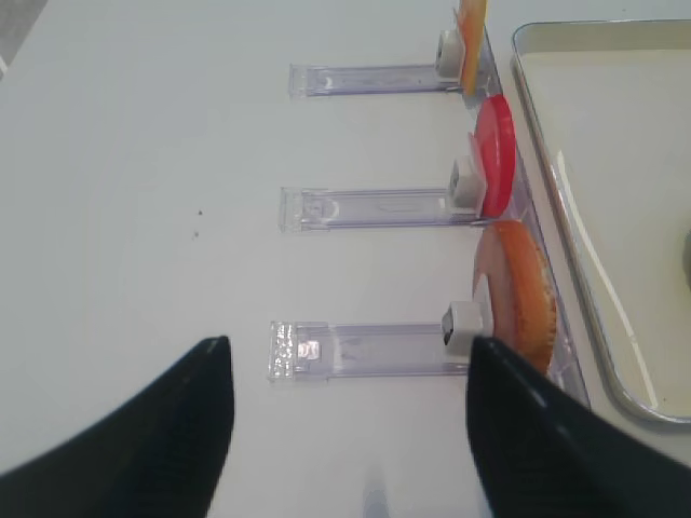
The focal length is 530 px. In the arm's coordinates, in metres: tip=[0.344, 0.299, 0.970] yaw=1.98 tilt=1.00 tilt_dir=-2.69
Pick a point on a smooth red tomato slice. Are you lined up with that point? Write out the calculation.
Smooth red tomato slice: at (498, 157)
Where the gripper would land if it went straight down: (372, 510)
Gap right in the image ≈ 0.092 m
Gap up in the image ≈ 0.194 m
Image right, in the arm's axes = (cos(yaw), sin(yaw)) = (cos(1.98), sin(1.98)) = (-0.398, 0.917)
Image up, in the arm's axes = (-sin(yaw), cos(yaw)) = (-0.917, -0.398)
Move = gap right × image right + gap up × image up = 0.092 × (-0.398, 0.917) + 0.194 × (-0.917, -0.398) = (-0.215, 0.007) m
New position = tip + move = (0.344, 0.299) + (-0.215, 0.007) = (0.129, 0.306) m
Distance to move = √((-0.215)² + 0.007²) = 0.215 m
Lined up (within 0.02 m)? 0.215 ≥ 0.02, so no
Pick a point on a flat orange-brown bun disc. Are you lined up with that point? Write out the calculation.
Flat orange-brown bun disc: at (524, 291)
Where the gripper would land if it went straight down: (372, 510)
Gap right in the image ≈ 0.074 m
Gap up in the image ≈ 0.071 m
Image right, in the arm's axes = (cos(yaw), sin(yaw)) = (cos(1.98), sin(1.98)) = (-0.398, 0.917)
Image up, in the arm's axes = (-sin(yaw), cos(yaw)) = (-0.917, -0.398)
Move = gap right × image right + gap up × image up = 0.074 × (-0.398, 0.917) + 0.071 × (-0.917, -0.398) = (-0.095, 0.040) m
New position = tip + move = (0.344, 0.299) + (-0.095, 0.040) = (0.249, 0.339) m
Distance to move = √((-0.095)² + 0.040²) = 0.103 m
Lined up (within 0.02 m)? 0.103 ≥ 0.02, so no
